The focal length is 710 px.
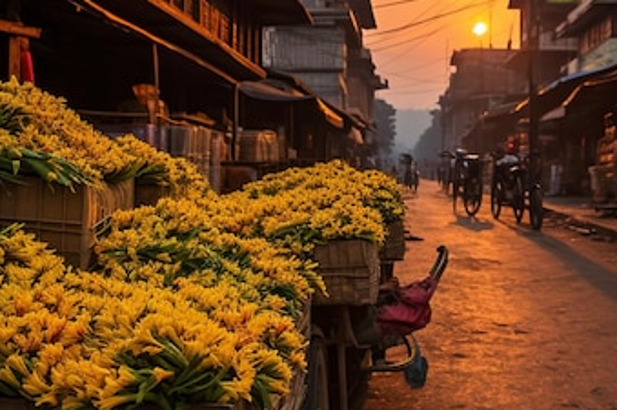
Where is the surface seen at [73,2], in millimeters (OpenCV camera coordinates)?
(-2259, -1973, 7246)

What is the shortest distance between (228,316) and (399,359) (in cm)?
399

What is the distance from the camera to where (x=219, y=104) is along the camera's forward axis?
18.0 metres

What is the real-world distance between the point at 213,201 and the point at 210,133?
560 centimetres

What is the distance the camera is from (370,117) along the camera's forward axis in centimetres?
6076

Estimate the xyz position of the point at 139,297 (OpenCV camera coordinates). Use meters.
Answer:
(-0.47, 0.26, 2.09)

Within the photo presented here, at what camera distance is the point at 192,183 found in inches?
177

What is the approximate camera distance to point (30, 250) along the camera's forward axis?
102 inches

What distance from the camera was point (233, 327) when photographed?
1954 mm

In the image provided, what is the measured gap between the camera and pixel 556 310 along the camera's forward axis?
7093mm

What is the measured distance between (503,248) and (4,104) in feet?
32.7

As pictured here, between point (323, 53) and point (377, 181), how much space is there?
33858mm

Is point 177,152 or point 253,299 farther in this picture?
point 177,152

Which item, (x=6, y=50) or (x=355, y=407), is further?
(x=6, y=50)

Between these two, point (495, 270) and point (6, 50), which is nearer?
point (6, 50)

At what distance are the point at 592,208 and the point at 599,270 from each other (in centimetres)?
1143

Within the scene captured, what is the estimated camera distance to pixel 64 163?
9.76 ft

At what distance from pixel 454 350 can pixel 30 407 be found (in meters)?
4.51

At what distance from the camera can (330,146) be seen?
38.7m

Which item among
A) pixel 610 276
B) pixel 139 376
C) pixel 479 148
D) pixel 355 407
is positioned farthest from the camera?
pixel 479 148

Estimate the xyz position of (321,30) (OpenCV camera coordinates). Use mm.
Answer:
(753, -9555, 38941)

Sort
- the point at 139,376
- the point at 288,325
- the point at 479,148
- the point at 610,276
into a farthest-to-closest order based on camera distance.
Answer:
the point at 479,148 → the point at 610,276 → the point at 288,325 → the point at 139,376

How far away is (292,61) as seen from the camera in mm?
39461
